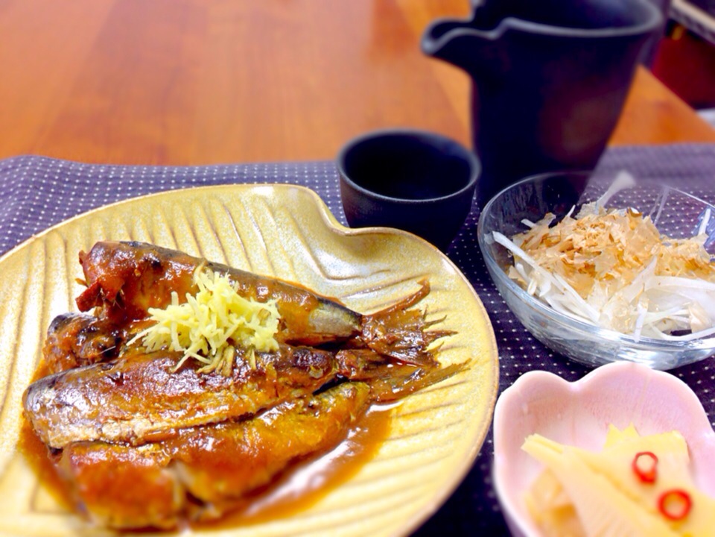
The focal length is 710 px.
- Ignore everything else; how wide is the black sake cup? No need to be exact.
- 58 millimeters
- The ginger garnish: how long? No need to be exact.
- 53 millimeters
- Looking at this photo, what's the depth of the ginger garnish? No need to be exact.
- 246 millimeters
